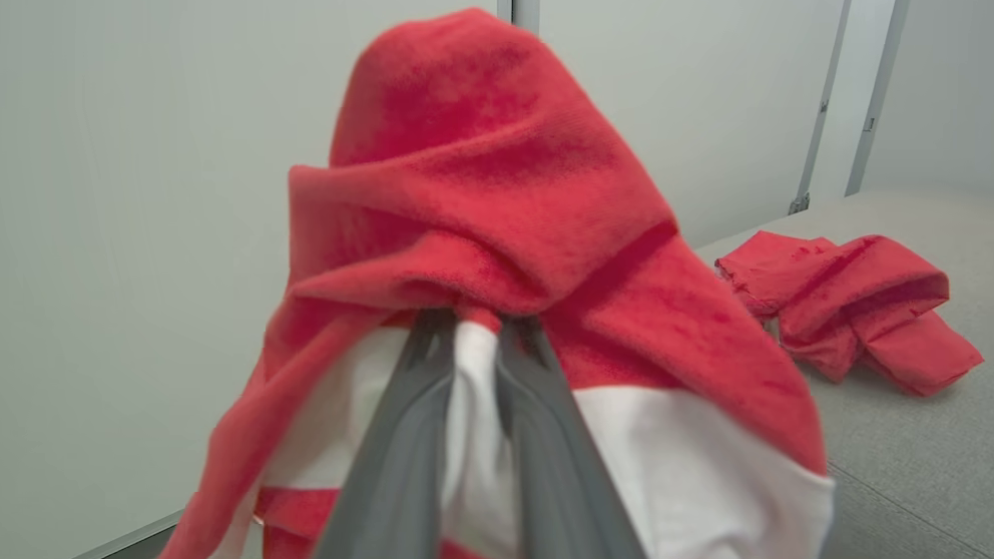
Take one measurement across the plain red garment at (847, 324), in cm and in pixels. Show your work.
Actual size ~ 13.0 cm
Edges: (838, 381), (861, 237)
Size in pixels = sqrt((861 - 838)**2 + (381 - 237)**2) = 146 px
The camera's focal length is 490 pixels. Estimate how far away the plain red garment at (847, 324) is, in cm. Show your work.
Depth = focal length * actual size / size in pixels = 490 * 13.0 / 146 = 43.6 cm
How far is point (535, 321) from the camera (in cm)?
9.1
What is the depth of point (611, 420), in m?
0.090
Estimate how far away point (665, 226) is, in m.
0.104
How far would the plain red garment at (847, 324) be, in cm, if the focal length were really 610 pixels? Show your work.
Depth = focal length * actual size / size in pixels = 610 * 13.0 / 146 = 54.3 cm
